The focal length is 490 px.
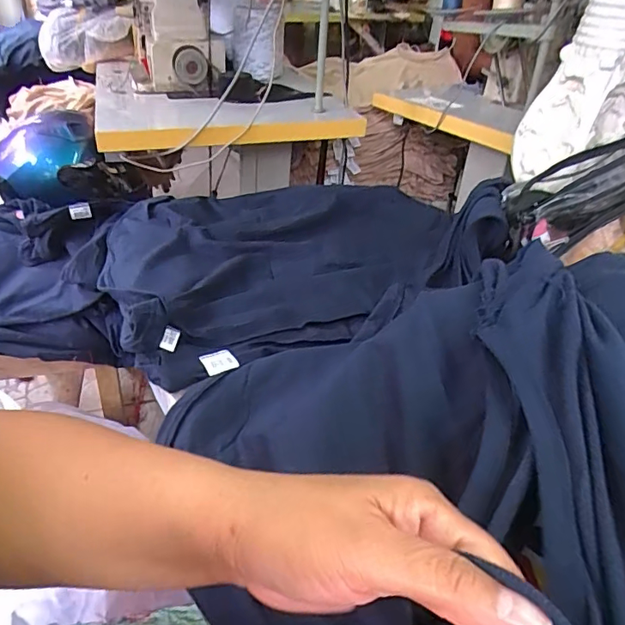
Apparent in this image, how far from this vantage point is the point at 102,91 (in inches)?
43.98

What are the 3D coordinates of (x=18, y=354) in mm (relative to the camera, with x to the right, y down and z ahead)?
(-466, 66, 739)

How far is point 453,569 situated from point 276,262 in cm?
54.9

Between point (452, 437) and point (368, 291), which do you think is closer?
point (452, 437)

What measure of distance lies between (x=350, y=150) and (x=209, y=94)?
44.6cm

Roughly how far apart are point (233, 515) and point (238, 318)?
1.266ft

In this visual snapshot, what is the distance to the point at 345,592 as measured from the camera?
166 millimetres

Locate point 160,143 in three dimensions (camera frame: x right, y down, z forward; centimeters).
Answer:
(-27.8, -30.7, 85.1)

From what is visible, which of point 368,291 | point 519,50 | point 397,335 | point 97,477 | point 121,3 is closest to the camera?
point 97,477

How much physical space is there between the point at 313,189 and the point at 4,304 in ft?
1.841

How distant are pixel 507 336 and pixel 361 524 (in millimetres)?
194

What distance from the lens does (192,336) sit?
0.529 meters

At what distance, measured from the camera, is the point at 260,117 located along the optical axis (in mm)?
986

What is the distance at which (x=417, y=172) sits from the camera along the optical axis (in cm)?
154.3

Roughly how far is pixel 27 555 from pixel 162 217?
596 mm

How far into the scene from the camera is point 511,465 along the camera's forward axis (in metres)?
0.269

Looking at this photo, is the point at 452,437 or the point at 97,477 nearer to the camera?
the point at 97,477

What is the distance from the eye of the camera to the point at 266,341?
0.539 meters

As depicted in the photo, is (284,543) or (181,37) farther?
(181,37)

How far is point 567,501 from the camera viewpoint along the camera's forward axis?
0.240 meters

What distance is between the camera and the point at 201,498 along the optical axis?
0.200 meters

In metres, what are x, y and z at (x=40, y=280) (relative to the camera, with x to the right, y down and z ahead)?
(-0.457, -0.054, 0.781)

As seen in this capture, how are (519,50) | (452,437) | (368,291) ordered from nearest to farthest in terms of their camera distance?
1. (452,437)
2. (368,291)
3. (519,50)
